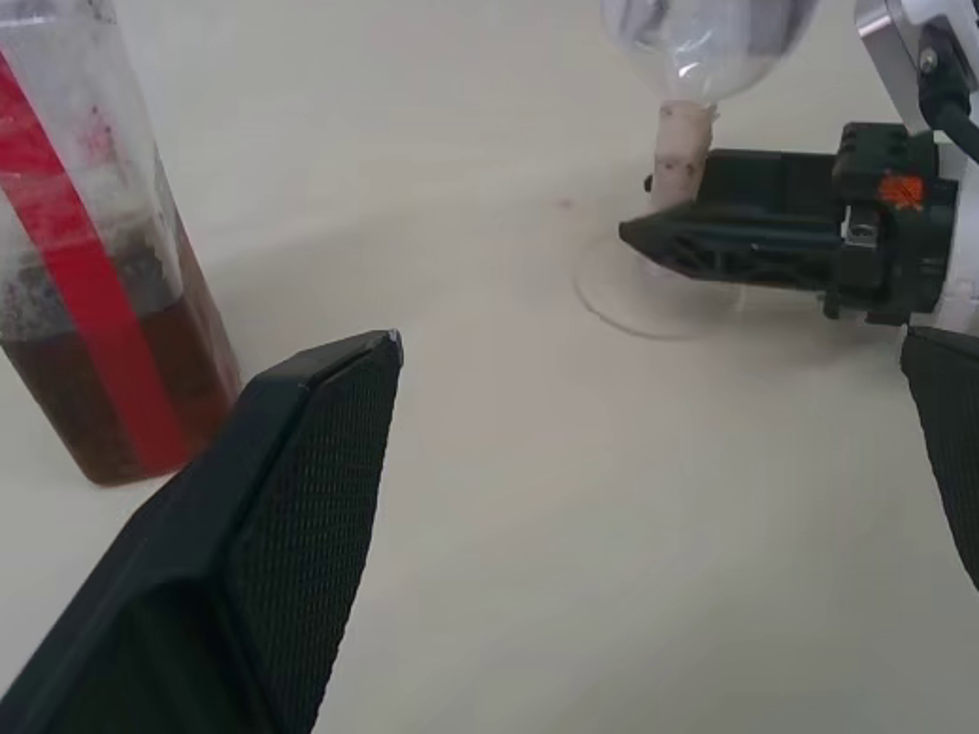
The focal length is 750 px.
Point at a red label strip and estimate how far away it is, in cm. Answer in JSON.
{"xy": [31, 176], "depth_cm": 14.8}
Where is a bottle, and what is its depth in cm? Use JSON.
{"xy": [112, 333], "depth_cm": 17.6}
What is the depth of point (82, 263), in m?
0.16
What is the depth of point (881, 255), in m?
0.21
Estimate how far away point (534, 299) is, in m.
0.27
